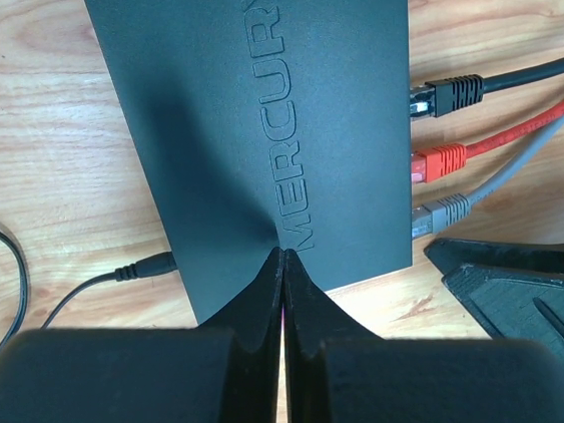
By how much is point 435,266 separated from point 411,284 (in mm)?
17

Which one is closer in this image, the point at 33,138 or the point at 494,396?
the point at 494,396

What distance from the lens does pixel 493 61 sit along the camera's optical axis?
0.171 m

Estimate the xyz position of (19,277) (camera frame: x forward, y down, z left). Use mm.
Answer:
(163, 27, 110)

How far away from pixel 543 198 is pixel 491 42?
0.098 metres

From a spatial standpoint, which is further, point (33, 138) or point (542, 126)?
point (542, 126)

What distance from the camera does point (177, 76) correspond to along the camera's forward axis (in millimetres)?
119

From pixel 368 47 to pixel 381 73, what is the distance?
0.41 inches

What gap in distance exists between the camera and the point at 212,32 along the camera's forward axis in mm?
116

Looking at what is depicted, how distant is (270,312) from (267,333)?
1.3cm

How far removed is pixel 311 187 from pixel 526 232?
15.2 cm

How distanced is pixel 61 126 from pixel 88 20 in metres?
0.039

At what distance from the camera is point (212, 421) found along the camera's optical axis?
30mm

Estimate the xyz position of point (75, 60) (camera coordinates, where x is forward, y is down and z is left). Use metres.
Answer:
(0.134, -0.052, 0.072)

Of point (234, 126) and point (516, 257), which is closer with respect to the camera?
point (234, 126)

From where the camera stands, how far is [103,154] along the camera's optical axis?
0.492 feet

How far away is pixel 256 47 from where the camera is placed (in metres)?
0.120

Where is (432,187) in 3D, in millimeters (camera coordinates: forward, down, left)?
(193, -12, -75)

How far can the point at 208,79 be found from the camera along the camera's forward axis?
12.1 centimetres

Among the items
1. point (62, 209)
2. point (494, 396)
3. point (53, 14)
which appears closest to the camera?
point (494, 396)

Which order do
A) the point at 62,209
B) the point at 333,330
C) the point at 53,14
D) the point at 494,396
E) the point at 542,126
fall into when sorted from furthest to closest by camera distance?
1. the point at 542,126
2. the point at 62,209
3. the point at 53,14
4. the point at 333,330
5. the point at 494,396

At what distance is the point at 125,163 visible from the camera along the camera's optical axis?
0.153 meters

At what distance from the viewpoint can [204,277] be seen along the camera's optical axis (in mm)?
155
